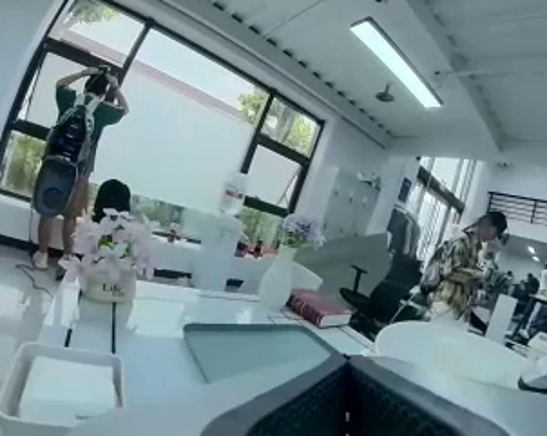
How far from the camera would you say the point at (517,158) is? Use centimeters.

248.4 centimeters.

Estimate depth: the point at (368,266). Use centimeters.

Roughly 346.5 centimeters.

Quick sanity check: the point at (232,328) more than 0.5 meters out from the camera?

yes

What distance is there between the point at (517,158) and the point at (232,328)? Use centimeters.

Estimated: 371.9 centimeters.

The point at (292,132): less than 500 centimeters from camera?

yes

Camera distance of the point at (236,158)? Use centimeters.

Roughly 352.9 centimeters from the viewpoint.

